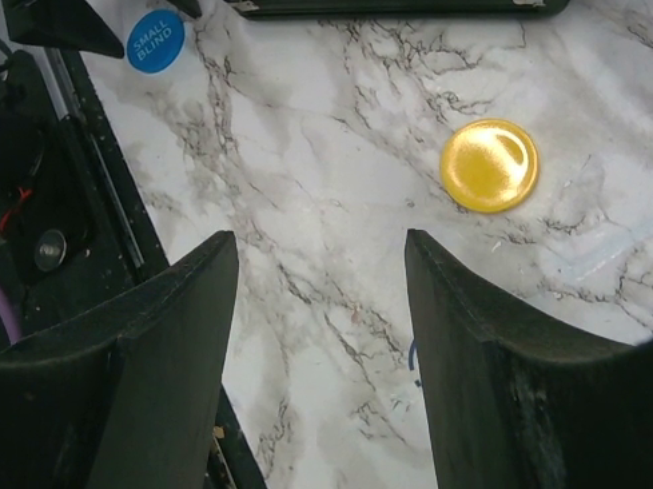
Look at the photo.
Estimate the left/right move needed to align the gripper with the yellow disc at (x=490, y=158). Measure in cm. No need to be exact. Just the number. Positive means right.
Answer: 8
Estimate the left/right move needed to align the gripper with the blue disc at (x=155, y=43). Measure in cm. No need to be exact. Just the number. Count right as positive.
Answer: -13
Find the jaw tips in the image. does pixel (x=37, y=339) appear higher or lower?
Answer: lower
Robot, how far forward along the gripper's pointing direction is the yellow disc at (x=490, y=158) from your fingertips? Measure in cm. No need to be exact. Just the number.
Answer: 10
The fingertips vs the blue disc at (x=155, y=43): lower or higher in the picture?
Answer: lower
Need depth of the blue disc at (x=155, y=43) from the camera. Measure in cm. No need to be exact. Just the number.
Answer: 39
